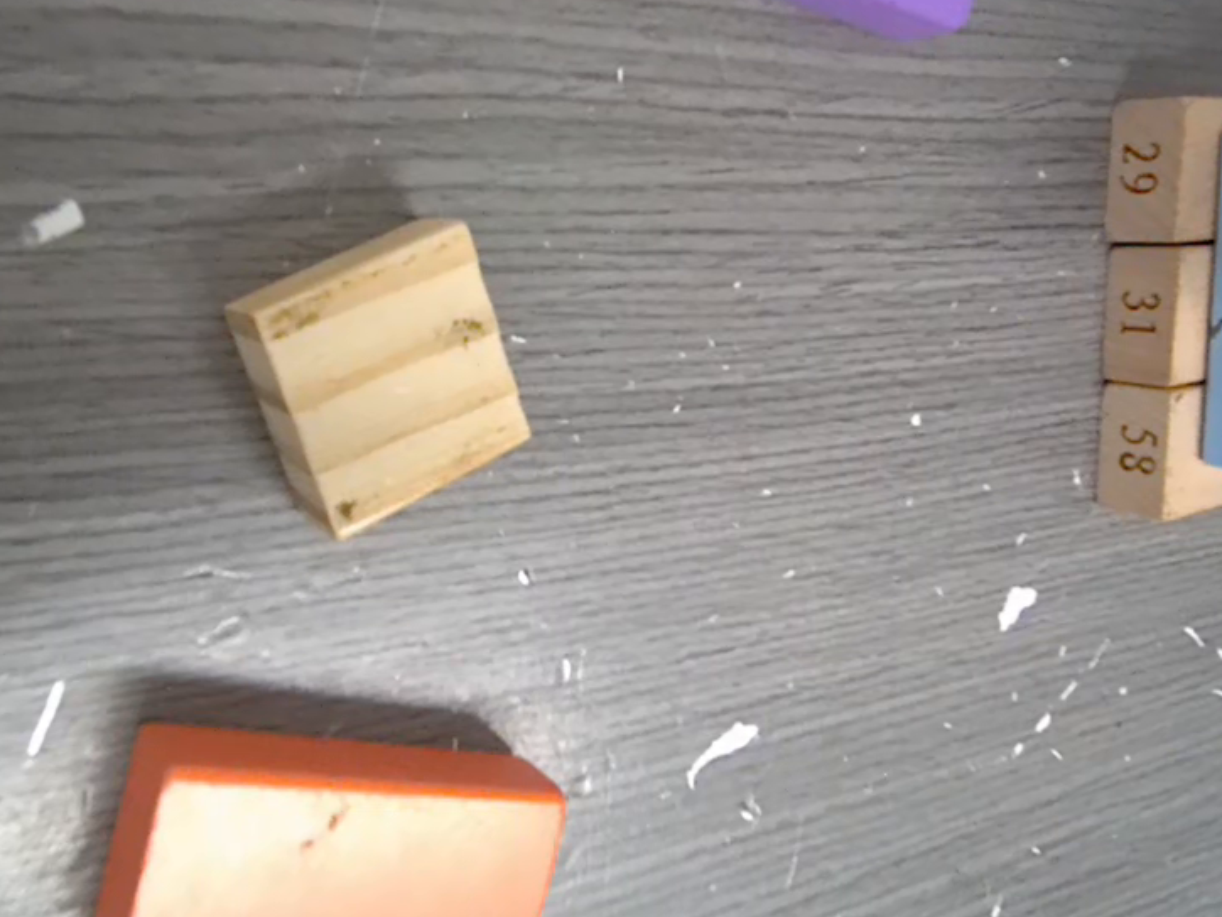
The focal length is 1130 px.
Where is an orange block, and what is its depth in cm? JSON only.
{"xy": [323, 868], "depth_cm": 14.8}
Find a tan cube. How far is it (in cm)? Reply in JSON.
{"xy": [378, 374], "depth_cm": 14.1}
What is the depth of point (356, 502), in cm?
14.2
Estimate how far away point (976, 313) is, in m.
0.21
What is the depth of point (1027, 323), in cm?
21.6
